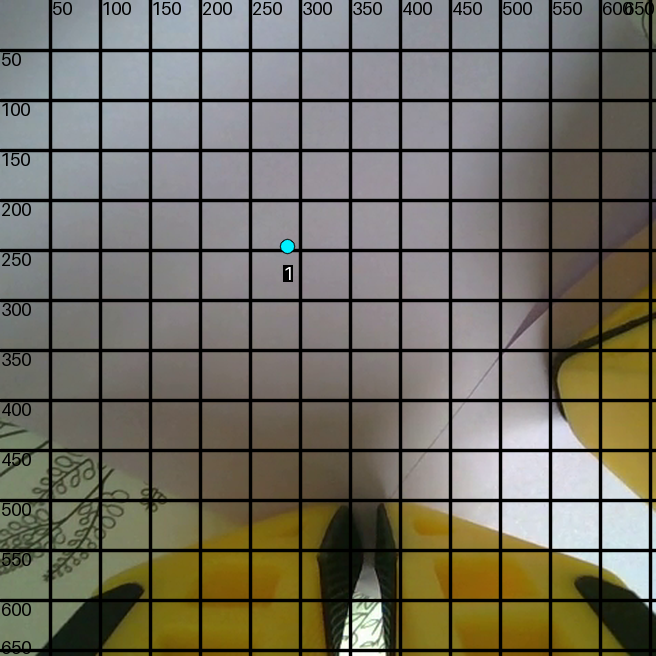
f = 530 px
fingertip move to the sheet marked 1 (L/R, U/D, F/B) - 11mm to the left, 48mm up, 7mm forward
